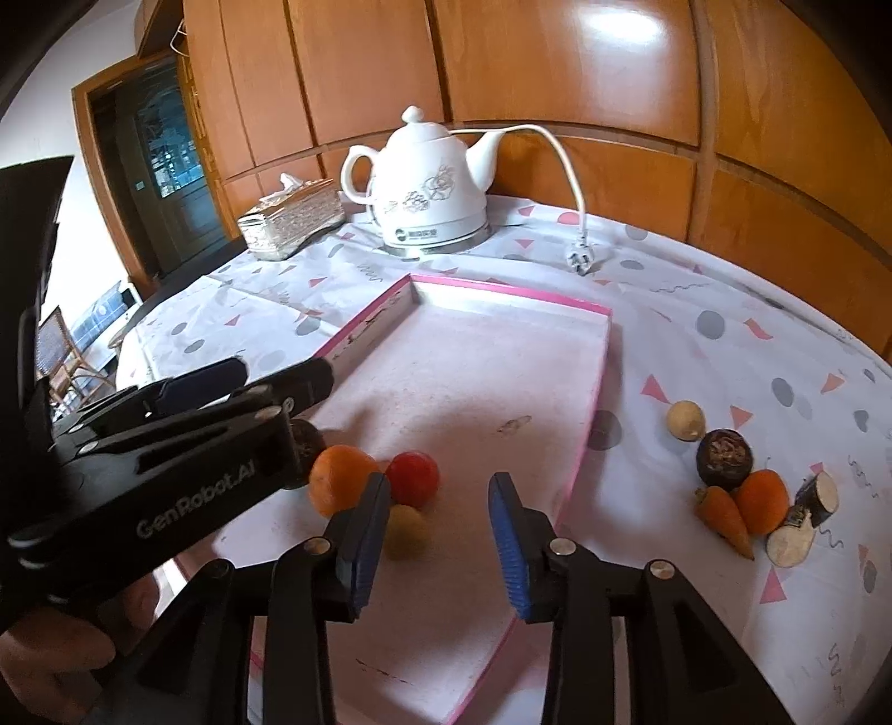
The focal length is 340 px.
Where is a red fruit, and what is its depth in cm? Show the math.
Location: (413, 479)
Endpoints: (385, 469), (438, 487)
Apparent size = sqrt((438 - 385)^2 + (487 - 469)^2) = 56 px
Physical size ≈ 2.8 cm
Depth = focal length * physical size / apparent size = 340 * 2.8 / 56 = 17.0 cm
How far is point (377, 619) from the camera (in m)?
0.134
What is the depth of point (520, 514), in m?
0.093
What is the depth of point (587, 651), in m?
0.044
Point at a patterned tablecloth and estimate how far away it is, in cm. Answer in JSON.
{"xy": [725, 312], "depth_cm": 23.6}
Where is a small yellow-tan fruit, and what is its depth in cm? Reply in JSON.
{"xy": [407, 531], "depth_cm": 14.6}
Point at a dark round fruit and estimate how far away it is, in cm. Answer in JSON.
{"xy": [723, 456], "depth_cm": 14.9}
